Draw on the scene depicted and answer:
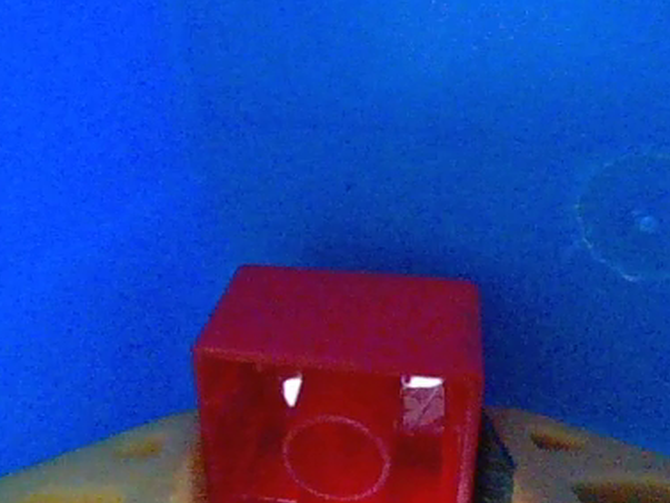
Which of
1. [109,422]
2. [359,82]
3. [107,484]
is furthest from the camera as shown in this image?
[109,422]

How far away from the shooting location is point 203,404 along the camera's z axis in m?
0.082

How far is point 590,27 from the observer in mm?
80

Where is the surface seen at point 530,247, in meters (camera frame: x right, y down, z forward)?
(0.027, -0.001, 0.095)

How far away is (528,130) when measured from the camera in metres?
0.089

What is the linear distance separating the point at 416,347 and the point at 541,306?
2.6 cm

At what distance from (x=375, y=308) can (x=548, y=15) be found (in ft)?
0.135

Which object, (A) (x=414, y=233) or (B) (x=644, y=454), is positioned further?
(A) (x=414, y=233)

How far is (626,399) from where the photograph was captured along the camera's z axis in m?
0.099

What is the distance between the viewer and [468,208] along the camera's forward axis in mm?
96

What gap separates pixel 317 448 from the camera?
0.287 ft

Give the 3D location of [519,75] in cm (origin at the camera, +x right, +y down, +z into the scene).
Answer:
(2.3, -2.2, 8.6)

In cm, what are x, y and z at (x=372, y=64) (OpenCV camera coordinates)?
(0.5, -2.5, 9.3)

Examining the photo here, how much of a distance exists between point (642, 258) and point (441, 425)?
0.034 meters

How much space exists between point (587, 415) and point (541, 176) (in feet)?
0.119

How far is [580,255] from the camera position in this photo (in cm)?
9.3

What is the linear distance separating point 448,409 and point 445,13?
0.159 feet

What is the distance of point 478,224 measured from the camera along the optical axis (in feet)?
0.317

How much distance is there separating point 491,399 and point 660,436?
2.3 centimetres

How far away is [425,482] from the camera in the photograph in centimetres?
8.8

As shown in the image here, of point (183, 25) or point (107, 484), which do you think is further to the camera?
point (183, 25)

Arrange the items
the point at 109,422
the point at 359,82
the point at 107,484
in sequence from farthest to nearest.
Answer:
the point at 109,422
the point at 359,82
the point at 107,484

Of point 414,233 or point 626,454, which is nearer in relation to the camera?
point 626,454
